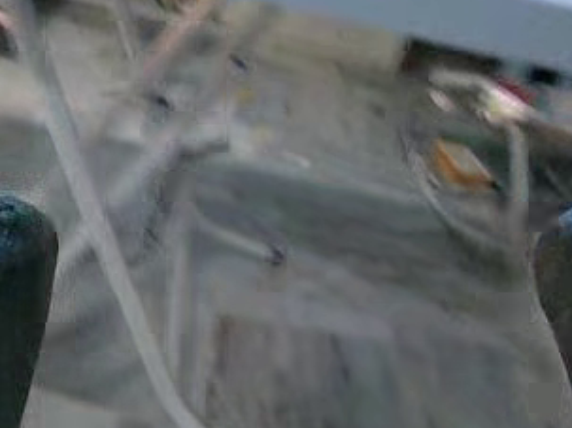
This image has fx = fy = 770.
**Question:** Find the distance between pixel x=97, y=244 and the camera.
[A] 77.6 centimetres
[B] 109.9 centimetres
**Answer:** A

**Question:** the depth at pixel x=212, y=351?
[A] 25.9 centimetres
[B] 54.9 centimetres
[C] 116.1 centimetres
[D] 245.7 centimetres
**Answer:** C

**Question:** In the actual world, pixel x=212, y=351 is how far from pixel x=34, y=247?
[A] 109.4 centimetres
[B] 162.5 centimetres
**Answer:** A

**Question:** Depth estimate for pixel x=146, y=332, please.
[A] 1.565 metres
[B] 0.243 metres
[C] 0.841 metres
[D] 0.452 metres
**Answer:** C

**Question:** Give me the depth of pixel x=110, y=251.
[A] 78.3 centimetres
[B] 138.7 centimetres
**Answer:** A

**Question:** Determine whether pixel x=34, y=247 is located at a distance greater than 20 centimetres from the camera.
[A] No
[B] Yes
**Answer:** A

